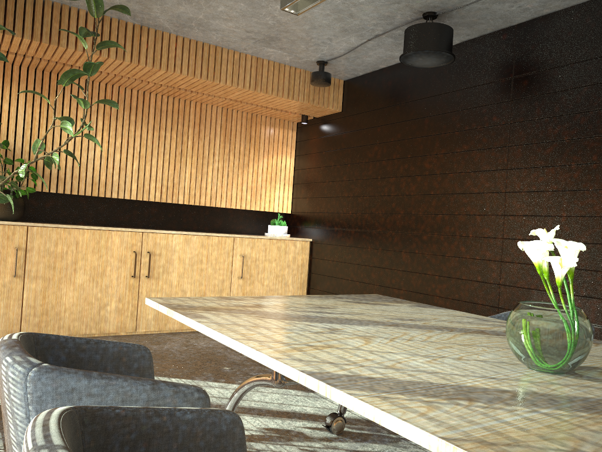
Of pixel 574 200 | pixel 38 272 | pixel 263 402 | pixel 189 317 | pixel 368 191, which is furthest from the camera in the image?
pixel 368 191

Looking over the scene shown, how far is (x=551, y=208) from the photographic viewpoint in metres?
4.58

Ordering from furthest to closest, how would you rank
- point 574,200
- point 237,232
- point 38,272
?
1. point 237,232
2. point 38,272
3. point 574,200

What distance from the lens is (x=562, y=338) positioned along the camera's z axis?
179cm

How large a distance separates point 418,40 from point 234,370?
11.5 feet

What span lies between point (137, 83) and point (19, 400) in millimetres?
5541

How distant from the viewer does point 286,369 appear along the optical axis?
5.75 ft

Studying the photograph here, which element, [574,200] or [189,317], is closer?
[189,317]

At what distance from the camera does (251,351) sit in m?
1.96

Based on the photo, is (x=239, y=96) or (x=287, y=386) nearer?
(x=287, y=386)

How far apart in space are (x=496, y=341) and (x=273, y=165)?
5845mm

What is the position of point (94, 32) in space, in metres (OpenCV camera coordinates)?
(-1.62, -1.51, 4.09)

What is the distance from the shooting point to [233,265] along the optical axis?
6.96m

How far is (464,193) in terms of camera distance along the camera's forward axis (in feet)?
17.6

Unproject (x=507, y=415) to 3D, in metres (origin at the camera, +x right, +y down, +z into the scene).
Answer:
(0.55, 0.51, 1.39)

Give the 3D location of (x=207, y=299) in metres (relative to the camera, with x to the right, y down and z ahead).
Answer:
(-0.56, 0.45, 3.15)

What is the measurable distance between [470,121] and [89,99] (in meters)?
4.53

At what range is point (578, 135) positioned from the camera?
4416 millimetres

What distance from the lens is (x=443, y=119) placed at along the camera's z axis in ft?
18.6

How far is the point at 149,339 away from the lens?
6058mm

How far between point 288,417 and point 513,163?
3.09 metres

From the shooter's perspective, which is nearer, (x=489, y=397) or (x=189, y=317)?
(x=489, y=397)

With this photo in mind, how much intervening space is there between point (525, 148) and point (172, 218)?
15.3 ft
